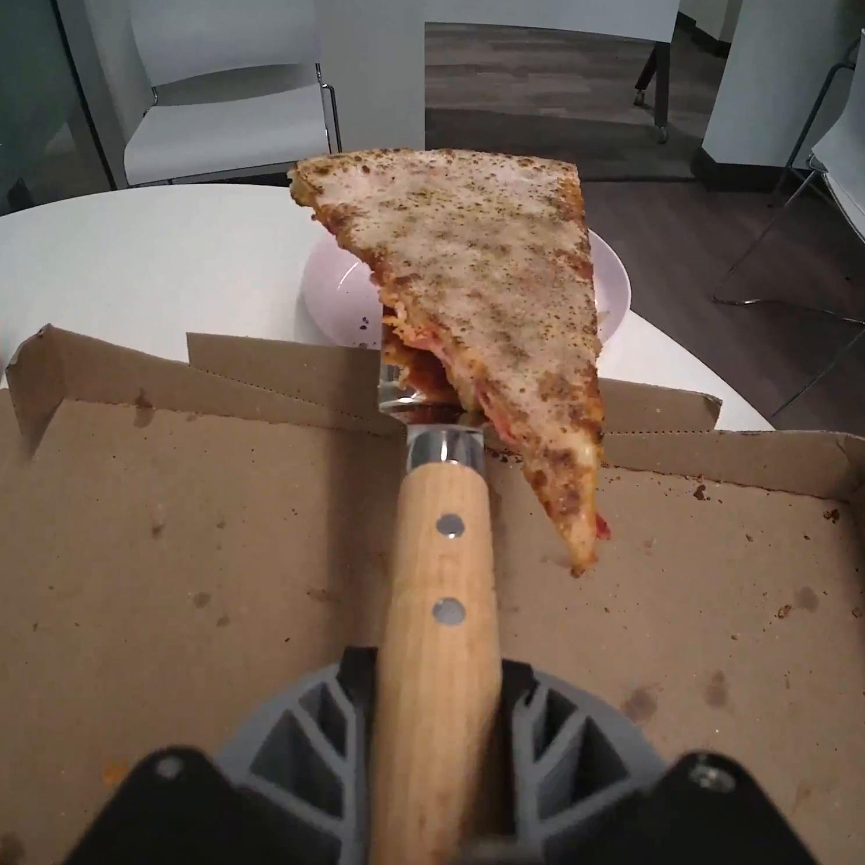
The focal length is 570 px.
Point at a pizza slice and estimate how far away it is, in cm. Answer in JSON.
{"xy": [474, 245], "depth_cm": 21.7}
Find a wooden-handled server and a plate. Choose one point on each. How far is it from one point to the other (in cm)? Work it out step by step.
Wooden-handled server: pixel (433, 790), depth ≈ 9.5 cm
Plate: pixel (340, 297), depth ≈ 32.8 cm
Difference in the image plane ≈ 18.3 cm
Depth difference = 32.8 - 9.5 = 23.3 cm
Straight-line distance = sqrt(difference in the image plane^2 + depth difference^2) = sqrt(18.3^2 + 23.3^2) = 29.6 cm
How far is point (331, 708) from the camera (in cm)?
10.2
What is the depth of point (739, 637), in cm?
20.9
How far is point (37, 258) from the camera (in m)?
0.368
